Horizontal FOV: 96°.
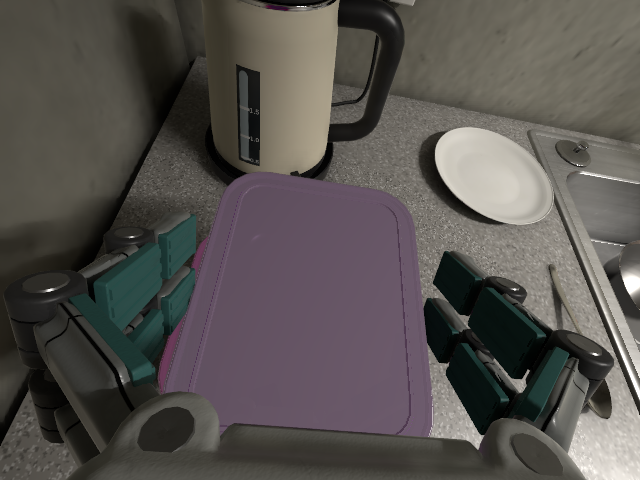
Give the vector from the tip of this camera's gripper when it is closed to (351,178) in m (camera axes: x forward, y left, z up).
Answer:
(0.286, -0.048, 0.110)

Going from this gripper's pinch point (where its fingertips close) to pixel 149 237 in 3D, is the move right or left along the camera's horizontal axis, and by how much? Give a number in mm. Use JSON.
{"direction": "left", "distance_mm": 59}

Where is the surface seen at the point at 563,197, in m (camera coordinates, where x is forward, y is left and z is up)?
(0.485, -0.408, 0.071)

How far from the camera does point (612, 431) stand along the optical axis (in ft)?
1.04

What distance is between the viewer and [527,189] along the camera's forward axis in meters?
0.47

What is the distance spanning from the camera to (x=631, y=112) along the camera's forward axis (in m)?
0.55

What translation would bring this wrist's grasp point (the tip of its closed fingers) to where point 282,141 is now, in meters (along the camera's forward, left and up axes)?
(0.178, 0.041, 0.129)

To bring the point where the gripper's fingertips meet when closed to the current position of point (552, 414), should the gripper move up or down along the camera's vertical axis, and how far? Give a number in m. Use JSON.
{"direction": "down", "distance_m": 0.020}

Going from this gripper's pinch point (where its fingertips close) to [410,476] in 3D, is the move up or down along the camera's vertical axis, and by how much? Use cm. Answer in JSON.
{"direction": "down", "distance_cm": 1.7}

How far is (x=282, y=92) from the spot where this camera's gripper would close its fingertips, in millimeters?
211

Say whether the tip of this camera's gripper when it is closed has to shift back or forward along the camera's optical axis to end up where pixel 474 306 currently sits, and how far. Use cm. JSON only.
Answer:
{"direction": "back", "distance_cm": 3.1}

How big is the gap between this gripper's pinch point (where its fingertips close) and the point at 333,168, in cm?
31.7

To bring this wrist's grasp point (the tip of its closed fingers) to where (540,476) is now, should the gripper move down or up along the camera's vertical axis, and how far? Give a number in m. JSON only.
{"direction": "down", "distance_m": 0.020}

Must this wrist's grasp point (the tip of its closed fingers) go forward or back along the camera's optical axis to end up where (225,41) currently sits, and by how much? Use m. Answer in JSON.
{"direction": "forward", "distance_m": 0.105}

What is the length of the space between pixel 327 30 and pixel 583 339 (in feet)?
0.94

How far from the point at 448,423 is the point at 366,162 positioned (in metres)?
0.35

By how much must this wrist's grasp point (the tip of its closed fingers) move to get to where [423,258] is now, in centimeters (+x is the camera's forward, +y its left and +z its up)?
(23.8, -13.9, -0.7)

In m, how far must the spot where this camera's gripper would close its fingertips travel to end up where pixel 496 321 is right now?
0.08

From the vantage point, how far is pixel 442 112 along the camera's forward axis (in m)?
0.55

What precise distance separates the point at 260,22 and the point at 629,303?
0.70m
